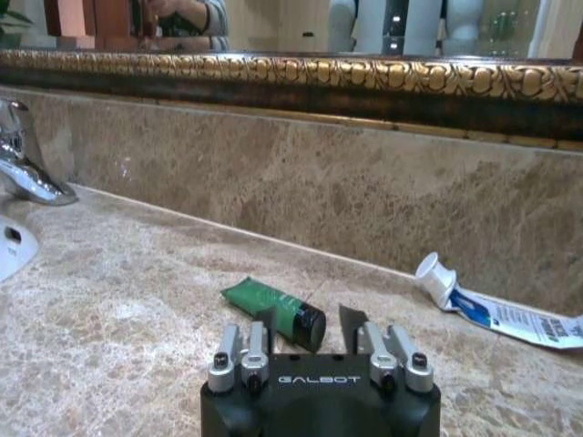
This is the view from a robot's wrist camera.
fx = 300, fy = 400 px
(1) Tell me the depth offset from the small green tube located at (283, 306) to the white-and-blue tube located at (496, 309). A rough figure will do.
Solution: 5 cm
(2) Tell me the depth offset from the surface at (107, 365) to the surface at (323, 63). A rough figure will do.
Solution: 12 cm
(3) Tell me the depth offset from the surface at (465, 399) to the surface at (504, 345). A rough figure will do.
Solution: 5 cm
(4) Tell me the depth offset from the surface at (508, 320) to the surface at (243, 175). A rough figure will do.
Solution: 13 cm
(5) From the camera, how far is the surface at (59, 308)? A rough figure will do.
Solution: 26 cm
(6) Estimate how far the surface at (243, 175) lies from the white-and-blue tube located at (496, 309) in the physical scene. A rough figure will do.
Solution: 32 cm
